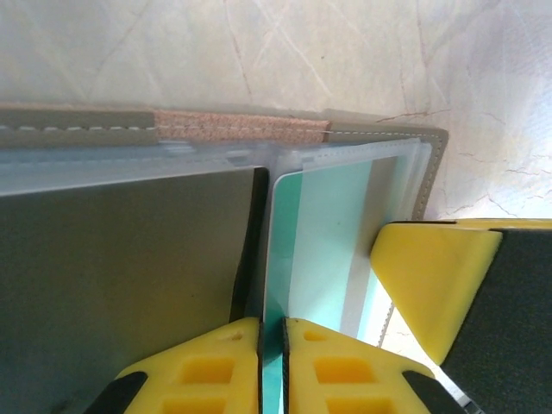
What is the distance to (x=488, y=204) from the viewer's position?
0.17 metres

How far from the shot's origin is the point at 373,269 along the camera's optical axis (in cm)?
10.8

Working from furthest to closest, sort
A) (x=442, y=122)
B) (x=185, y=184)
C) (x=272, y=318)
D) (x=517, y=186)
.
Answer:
(x=517, y=186)
(x=442, y=122)
(x=272, y=318)
(x=185, y=184)

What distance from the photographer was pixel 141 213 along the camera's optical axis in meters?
0.06

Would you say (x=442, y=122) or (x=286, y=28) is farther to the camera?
(x=442, y=122)

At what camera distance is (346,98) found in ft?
0.29

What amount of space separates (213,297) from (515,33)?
0.14 meters

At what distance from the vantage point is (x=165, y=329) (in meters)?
0.07

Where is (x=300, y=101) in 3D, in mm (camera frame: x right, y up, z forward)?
(7, 25, 80)

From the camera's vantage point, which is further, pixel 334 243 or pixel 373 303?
pixel 373 303

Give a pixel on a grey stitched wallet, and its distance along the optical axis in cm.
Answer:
(78, 129), 5.7 cm

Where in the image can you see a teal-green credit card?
(315, 233)

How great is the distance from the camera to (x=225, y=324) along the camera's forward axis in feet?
0.27

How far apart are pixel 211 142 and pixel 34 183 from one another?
1.30 inches

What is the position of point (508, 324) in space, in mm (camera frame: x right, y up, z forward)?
(52, -26, 73)

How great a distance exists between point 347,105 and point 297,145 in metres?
0.02

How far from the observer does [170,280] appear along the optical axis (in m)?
0.07

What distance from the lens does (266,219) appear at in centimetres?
7.8

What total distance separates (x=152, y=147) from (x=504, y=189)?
7.23 inches
